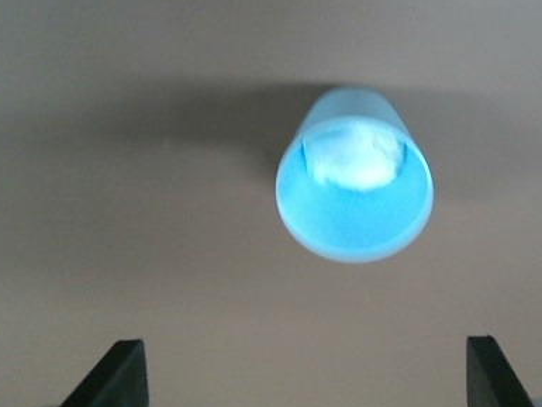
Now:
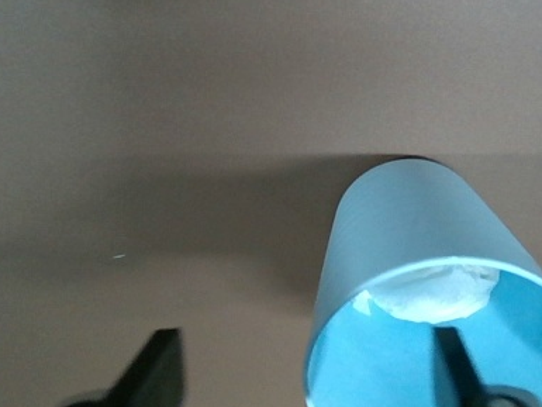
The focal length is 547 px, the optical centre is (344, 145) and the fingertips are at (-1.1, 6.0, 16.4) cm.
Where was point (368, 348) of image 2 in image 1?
[321, 200]
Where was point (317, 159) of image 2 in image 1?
[300, 84]
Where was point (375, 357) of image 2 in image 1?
[325, 205]
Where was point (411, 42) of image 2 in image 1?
[371, 4]
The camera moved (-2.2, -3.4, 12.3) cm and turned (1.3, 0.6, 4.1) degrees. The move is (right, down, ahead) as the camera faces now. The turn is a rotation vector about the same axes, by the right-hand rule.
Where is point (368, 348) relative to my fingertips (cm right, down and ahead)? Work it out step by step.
Match in image 1: (321, 200)
Lens distortion: small
Corrected for the turn = (321, 200) rotated by (-1.3, -0.6, -4.1) degrees = (320, 214)
Disparity in y = 214 - 348 = -134 px
Pixels from centre = 214 - 145 = 69 px
Depth = (focal length × move down - pixels from centre × move ahead) / disparity = (547 × (-3.4) - 69 × 12.3) / (-134) = (-1859.8 - 848.7) / (-134) = -2708.5 / (-134) = 20.2 cm
Right of the camera = (x - centre x) × depth / focal length = (368 - 344) × 20.2 / 547 = 0.9 cm
Down from the camera = (y - centre y) × depth / focal length = (348 - 145) × 20.2 / 547 = 7.5 cm
Offset = (right, down, depth) - fingertips = (0.9, 7.5, 20.2) - (-1.1, 6.0, 16.4) = (2.0, 1.5, 3.8) cm
Is that point where the fingertips would close? no
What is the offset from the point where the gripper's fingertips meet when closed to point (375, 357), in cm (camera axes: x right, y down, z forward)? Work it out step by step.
Match in image 1: (325, 205)
Lens distortion: small
Corrected for the turn = (325, 205) rotated by (-1.3, -0.6, -4.1) degrees = (324, 219)
Disparity in y = 219 - 357 = -138 px
Pixels from centre = 219 - 145 = 74 px
Depth = (focal length × move down - pixels from centre × move ahead) / disparity = (547 × (-3.4) - 74 × 12.3) / (-138) = (-1859.8 - 910.2) / (-138) = -2770 / (-138) = 20.1 cm
Right of the camera = (x - centre x) × depth / focal length = (375 - 344) × 20.1 / 547 = 1.1 cm
Down from the camera = (y - centre y) × depth / focal length = (357 - 145) × 20.1 / 547 = 7.8 cm
Offset = (right, down, depth) - fingertips = (1.1, 7.8, 20.1) - (-1.1, 6.0, 16.4) = (2.2, 1.8, 3.7) cm
Is that point where the fingertips would close? no
